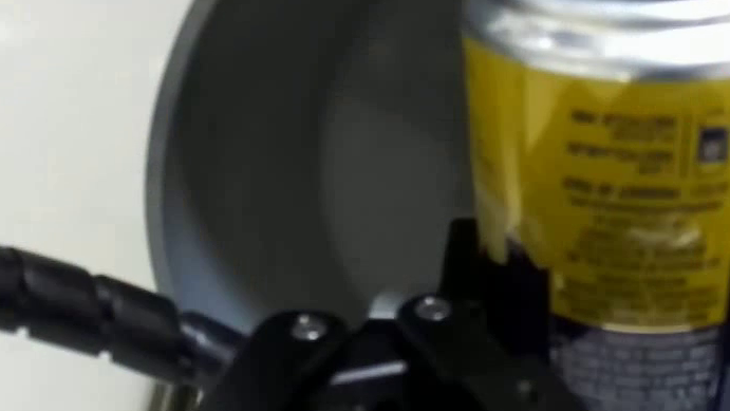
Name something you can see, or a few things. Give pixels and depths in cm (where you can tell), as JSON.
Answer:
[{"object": "yellow cylindrical metal can", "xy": [656, 170], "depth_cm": 11.0}, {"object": "round dark-grey frying pan", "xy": [268, 66]}]

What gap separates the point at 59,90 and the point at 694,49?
0.20 meters

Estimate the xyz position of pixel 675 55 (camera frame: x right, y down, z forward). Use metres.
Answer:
(0.043, -0.021, 0.102)

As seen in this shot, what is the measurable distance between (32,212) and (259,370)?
0.592 feet

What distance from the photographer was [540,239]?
4.88 inches

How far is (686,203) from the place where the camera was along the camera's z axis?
0.366ft

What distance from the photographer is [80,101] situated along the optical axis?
0.800 feet

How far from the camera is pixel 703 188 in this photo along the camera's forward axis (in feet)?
0.36

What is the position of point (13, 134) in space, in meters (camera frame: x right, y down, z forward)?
(-0.105, -0.022, 0.252)

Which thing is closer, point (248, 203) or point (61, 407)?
point (248, 203)

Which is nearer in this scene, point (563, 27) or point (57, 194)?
point (563, 27)

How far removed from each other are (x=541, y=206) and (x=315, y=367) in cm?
4.3

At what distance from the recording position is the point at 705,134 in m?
0.11

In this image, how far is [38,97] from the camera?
24.5 centimetres

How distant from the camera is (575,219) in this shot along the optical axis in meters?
0.12

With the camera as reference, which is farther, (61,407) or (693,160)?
(61,407)

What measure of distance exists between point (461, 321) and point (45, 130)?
0.579 ft

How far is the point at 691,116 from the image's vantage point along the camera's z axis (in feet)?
0.34
